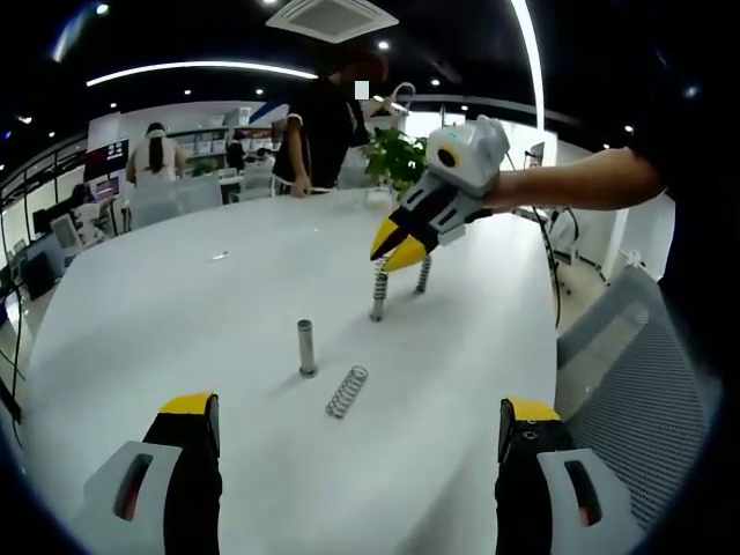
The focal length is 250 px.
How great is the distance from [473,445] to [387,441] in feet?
0.231

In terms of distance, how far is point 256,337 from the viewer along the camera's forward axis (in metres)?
0.246

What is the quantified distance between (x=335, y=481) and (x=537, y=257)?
2.573 ft

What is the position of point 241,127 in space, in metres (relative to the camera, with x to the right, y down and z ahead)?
(-2.558, -3.241, 3.730)

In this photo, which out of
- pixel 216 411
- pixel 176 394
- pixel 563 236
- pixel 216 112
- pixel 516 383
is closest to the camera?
pixel 216 411

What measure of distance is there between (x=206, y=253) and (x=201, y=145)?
194.55 inches

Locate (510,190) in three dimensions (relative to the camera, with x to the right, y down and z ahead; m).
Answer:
(0.171, -0.114, 0.238)

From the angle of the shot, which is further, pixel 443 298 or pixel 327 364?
pixel 443 298

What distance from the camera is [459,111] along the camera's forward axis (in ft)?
13.246

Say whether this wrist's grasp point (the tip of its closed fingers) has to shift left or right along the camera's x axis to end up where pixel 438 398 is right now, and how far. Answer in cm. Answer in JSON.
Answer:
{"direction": "right", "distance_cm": 6.2}

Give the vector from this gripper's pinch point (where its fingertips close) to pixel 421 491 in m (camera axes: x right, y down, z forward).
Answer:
(0.034, 0.082, 0.005)

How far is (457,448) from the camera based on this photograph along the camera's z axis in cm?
15.1

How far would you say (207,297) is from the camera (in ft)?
0.986

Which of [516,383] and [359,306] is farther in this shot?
[359,306]

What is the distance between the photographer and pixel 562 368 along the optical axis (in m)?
0.263

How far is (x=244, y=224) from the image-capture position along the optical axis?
640mm

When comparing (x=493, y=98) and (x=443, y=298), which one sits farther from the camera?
(x=493, y=98)

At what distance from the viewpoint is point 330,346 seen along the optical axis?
24.8 centimetres

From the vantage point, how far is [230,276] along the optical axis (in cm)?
36.0

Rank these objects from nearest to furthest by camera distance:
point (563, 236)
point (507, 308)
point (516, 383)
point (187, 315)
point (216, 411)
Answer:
point (216, 411) < point (516, 383) < point (187, 315) < point (507, 308) < point (563, 236)

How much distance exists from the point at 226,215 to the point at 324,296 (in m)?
0.662

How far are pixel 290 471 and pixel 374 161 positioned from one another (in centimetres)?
88.9

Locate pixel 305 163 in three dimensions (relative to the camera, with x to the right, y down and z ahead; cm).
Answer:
(-29.6, -60.0, 106.2)

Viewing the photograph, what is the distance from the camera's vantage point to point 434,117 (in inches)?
173.68

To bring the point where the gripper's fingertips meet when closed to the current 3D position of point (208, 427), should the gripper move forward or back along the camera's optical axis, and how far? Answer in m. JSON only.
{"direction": "back", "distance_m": 0.049}

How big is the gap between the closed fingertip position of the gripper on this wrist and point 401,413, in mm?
86

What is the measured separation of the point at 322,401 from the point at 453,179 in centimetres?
25.5
